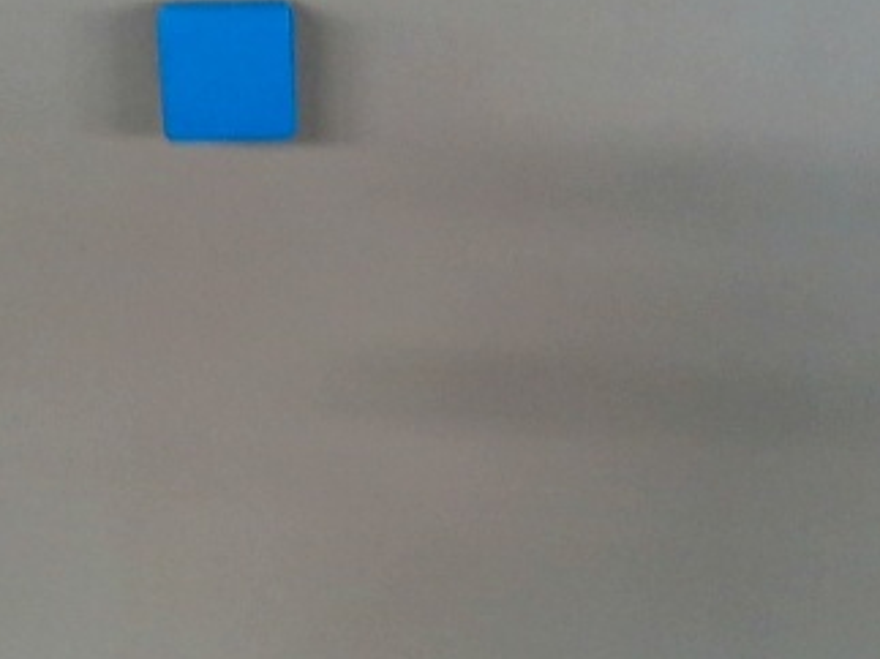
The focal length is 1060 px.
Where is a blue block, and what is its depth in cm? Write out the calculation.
Position in the image: (227, 55)
Opposite edges: (226, 1), (226, 140)
Span in the image = 140 - 1 = 139 px
Physical span ≈ 5.0 cm
Distance from the camera = focal length · physical span / span in the image = 1060 · 5.0 / 139 = 38.1 cm
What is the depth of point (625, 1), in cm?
43.0
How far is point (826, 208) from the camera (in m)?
0.47
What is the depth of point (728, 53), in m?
0.44
